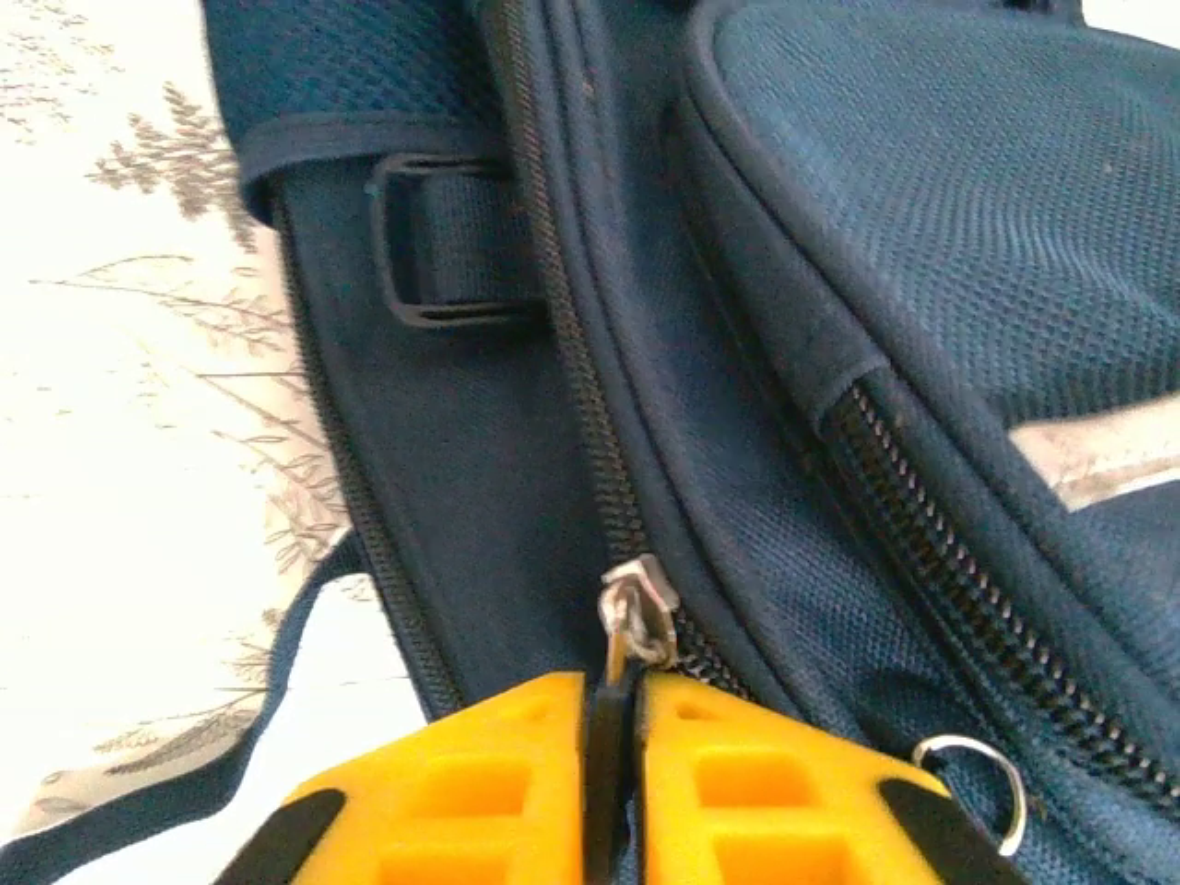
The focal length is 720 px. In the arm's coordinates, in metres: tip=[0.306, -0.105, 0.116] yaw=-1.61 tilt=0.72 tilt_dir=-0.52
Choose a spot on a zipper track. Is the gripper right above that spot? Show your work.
Zipper track: pixel (1026, 646)
Spot straight below the gripper: (553, 681)
Gap right in the picture ≈ 0.044 m
Gap up in the picture ≈ 0.008 m
Picture right, in the arm's axes = (cos(yaw), sin(yaw)) = (cos(-1.61), sin(-1.61)) = (-0.039, -0.999)
Picture up, in the arm's axes = (-sin(yaw), cos(yaw)) = (0.999, -0.039)
Move = gap right × picture right + gap up × picture up = 0.044 × (-0.039, -0.999) + 0.008 × (0.999, -0.039) = (0.006, -0.044) m
Target = tip + move = (0.306, -0.105) + (0.006, -0.044) = (0.312, -0.149) m
Distance to move = √(0.006² + (-0.044)²) = 0.044 m
Lined up (within 0.02 m)? 0.044 ≥ 0.02, so no
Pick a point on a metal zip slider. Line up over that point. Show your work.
Metal zip slider: pixel (637, 603)
Spot straight below the gripper: (553, 681)
Gap right in the picture ≈ 0.001 m
Gap up in the picture ≈ 0.014 m
Picture right, in the arm's axes = (cos(yaw), sin(yaw)) = (cos(-1.61), sin(-1.61)) = (-0.039, -0.999)
Picture up, in the arm's axes = (-sin(yaw), cos(yaw)) = (0.999, -0.039)
Move = gap right × picture right + gap up × picture up = 0.001 × (-0.039, -0.999) + 0.014 × (0.999, -0.039) = (0.014, -0.002) m
Target = tip + move = (0.306, -0.105) + (0.014, -0.002) = (0.320, -0.107) m
Distance to move = √(0.014² + (-0.002)²) = 0.014 m
Already lined up (within 0.02 m)? 0.014 < 0.02, so yes
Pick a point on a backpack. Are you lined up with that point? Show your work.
Backpack: pixel (919, 456)
Spot straight below the gripper: (553, 681)
Gap right in the picture ≈ 0.034 m
Gap up in the picture ≈ 0.031 m
Picture right, in the arm's axes = (cos(yaw), sin(yaw)) = (cos(-1.61), sin(-1.61)) = (-0.039, -0.999)
Picture up, in the arm's axes = (-sin(yaw), cos(yaw)) = (0.999, -0.039)
Move = gap right × picture right + gap up × picture up = 0.034 × (-0.039, -0.999) + 0.031 × (0.999, -0.039) = (0.030, -0.035) m
Target = tip + move = (0.306, -0.105) + (0.030, -0.035) = (0.336, -0.140) m
Distance to move = √(0.030² + (-0.035)²) = 0.046 m
Lined up (within 0.02 m)? 0.046 ≥ 0.02, so no
